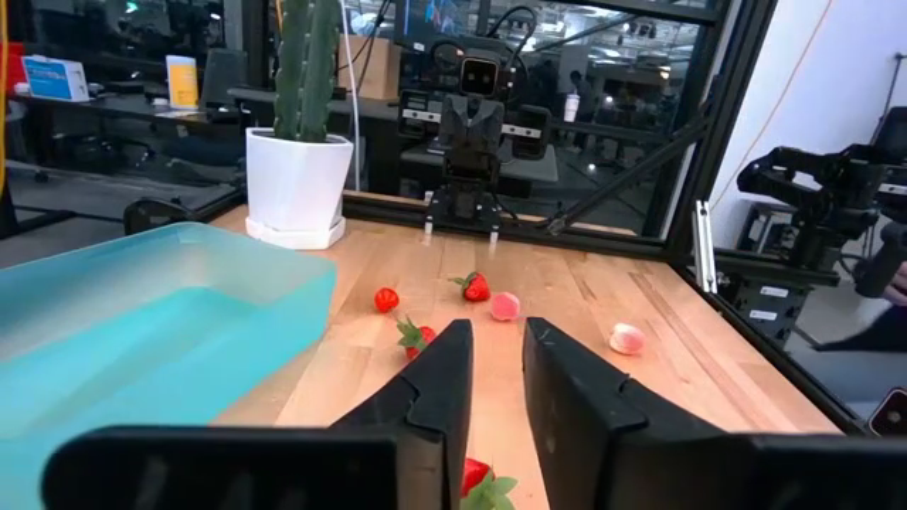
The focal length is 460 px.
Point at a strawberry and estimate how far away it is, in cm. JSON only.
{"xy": [474, 284], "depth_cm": 53.4}
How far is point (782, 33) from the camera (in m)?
2.561
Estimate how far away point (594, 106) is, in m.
3.487
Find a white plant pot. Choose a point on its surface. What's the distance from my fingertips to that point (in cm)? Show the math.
Where the fingertips would meet: at (500, 340), depth ~ 11.0 cm
White plant pot: at (298, 170), depth ~ 55.9 cm
Ahead = object depth - fingertip depth = 55.9 - 11.0 = 44.9 cm
Right of the fingertips ~ -20.5 cm
Down from the fingertips ~ -12.8 cm
Total distance = sqrt(ahead**2 + right**2 + down**2) = sqrt(44.9**2 + (-20.5)**2 + (-12.8)**2) = 51.0 cm
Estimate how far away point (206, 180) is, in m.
3.276
